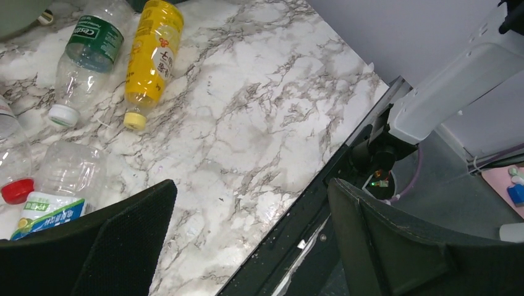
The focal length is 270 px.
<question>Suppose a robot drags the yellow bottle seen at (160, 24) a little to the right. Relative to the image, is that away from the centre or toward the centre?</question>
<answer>Toward the centre.</answer>
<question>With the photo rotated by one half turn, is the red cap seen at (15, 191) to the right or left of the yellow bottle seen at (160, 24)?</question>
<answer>Right.</answer>
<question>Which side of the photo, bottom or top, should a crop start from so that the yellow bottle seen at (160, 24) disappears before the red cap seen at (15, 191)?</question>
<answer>Top.</answer>
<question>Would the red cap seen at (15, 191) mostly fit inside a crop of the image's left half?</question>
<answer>Yes.</answer>
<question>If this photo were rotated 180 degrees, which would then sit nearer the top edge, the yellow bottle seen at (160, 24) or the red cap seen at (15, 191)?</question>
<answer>The red cap.</answer>
